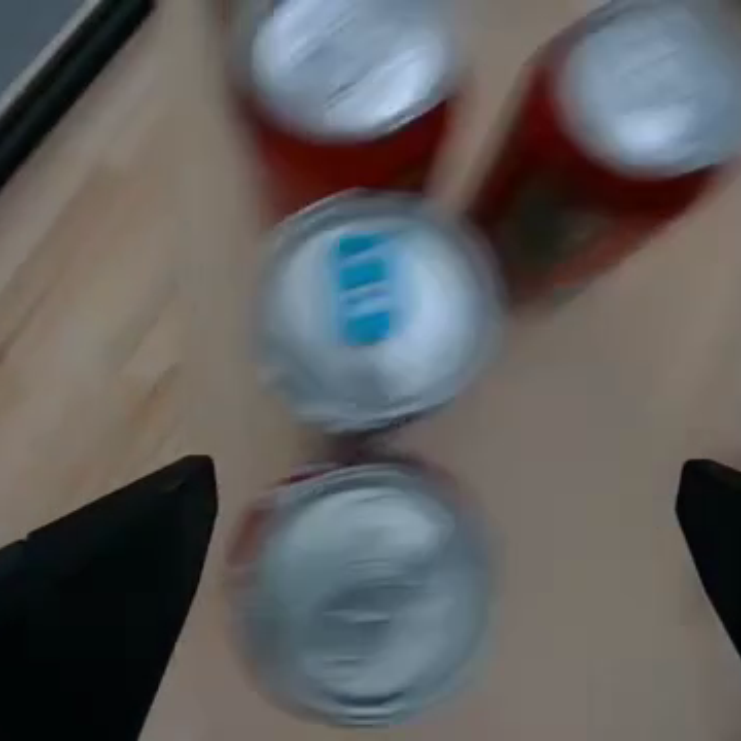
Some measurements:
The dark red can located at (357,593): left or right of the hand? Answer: left
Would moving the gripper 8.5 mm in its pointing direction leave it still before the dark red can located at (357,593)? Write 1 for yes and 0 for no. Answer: 1
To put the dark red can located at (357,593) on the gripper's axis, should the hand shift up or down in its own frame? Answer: down
